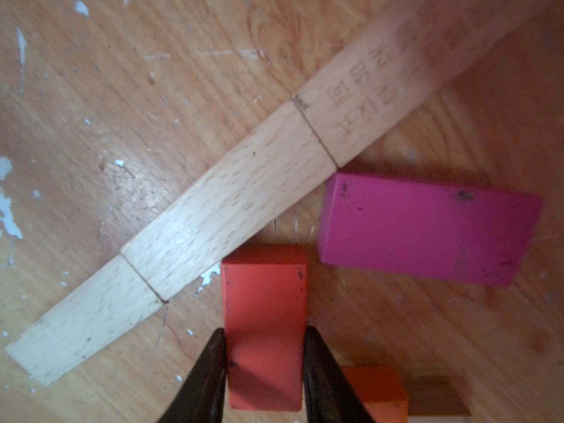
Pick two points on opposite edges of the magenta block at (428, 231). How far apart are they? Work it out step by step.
Real span ≈ 2.9 cm
Opposite edges: (424, 277), (434, 182)
Span in the image = √((434 - 424)² + (277 - 182)²) = 96 px
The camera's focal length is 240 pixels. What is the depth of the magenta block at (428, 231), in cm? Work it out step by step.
Depth = focal length · real span / span in the image = 240 · 2.9 / 96 = 7.2 cm
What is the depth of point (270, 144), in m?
0.071
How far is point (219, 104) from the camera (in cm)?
8.2
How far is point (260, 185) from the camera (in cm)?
7.4
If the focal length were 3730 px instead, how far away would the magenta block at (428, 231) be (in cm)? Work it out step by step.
Depth = focal length · real span / span in the image = 3730 · 2.9 / 96 = 112.7 cm
